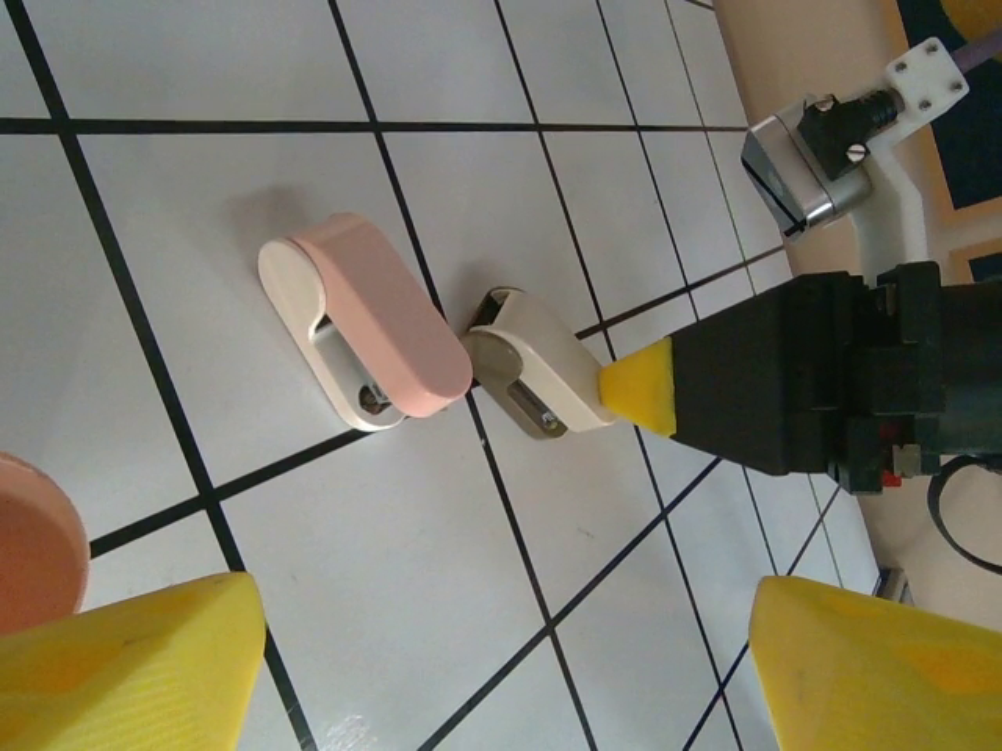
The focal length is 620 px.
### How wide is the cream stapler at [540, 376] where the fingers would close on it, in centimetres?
around 3.9 centimetres

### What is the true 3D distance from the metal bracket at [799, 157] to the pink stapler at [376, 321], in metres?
around 0.151 metres

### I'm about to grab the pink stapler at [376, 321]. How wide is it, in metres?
around 0.041 metres

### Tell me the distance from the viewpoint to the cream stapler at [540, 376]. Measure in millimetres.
around 226 millimetres

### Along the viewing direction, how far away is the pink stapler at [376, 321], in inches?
around 6.5 inches

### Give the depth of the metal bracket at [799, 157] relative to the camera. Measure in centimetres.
around 20.6 centimetres

